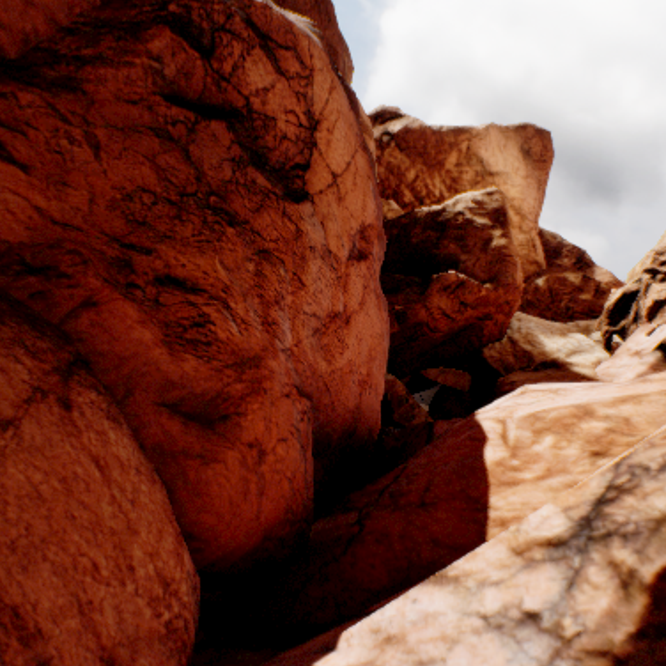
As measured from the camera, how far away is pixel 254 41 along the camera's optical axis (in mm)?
15604

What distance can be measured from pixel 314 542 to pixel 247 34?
13.3 meters

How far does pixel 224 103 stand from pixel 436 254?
77.2 ft

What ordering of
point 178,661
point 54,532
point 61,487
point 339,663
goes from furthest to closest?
point 339,663, point 178,661, point 61,487, point 54,532

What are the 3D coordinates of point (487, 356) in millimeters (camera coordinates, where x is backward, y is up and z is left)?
(-39046, -1659, -10712)

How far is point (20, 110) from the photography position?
33.2 feet

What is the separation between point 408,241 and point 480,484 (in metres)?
27.7

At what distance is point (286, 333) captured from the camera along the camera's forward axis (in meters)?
12.5

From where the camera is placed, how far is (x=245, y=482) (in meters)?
9.26

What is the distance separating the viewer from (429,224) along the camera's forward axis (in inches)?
1456

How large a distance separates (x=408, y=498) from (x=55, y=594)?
26.6ft

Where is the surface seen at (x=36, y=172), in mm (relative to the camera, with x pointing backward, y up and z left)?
(-9384, 2634, 4877)

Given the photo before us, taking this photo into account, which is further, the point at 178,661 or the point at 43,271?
the point at 43,271

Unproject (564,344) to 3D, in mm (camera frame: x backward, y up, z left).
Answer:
(-38161, -785, -15629)

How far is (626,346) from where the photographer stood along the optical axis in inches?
1312

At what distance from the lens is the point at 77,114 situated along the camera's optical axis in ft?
36.6

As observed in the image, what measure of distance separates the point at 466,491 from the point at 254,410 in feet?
16.1

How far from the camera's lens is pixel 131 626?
247 inches

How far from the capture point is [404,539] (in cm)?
1120

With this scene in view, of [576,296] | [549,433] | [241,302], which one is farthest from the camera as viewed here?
[576,296]

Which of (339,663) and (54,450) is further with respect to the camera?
(339,663)

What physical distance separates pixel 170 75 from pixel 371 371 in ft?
33.3

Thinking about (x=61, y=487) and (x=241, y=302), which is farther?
(x=241, y=302)
